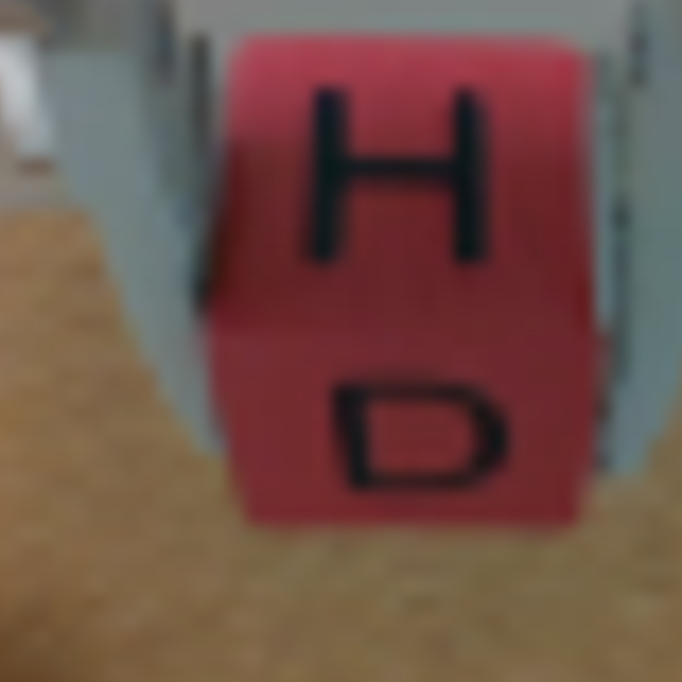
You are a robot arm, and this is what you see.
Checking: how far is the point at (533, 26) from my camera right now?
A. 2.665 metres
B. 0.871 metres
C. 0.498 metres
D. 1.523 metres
C
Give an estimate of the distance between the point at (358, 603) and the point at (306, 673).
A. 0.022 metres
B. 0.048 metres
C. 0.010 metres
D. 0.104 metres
A
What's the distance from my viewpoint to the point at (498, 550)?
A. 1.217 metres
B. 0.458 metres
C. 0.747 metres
B
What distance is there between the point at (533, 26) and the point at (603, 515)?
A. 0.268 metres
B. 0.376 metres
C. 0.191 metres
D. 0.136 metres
D
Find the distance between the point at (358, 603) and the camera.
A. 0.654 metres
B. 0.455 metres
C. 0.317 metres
B
